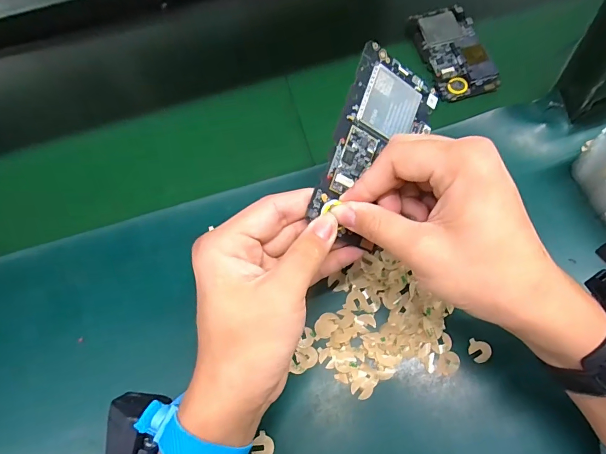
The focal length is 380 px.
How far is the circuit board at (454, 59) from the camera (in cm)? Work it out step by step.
Opposite edges: (433, 10), (474, 96)
Real span ≈ 10.4 cm
Span in pixels = sqrt((474 - 433)^2 + (96 - 10)^2) = 95 px
Depth = focal length * real span / span in pixels = 380 * 10.4 / 95 = 41.6 cm
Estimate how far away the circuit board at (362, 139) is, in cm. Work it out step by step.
Opposite edges: (404, 66), (341, 242)
Real span ≈ 12.8 cm
Span in pixels = sqrt((404 - 341)^2 + (242 - 66)^2) = 187 px
Depth = focal length * real span / span in pixels = 380 * 12.8 / 187 = 26.0 cm
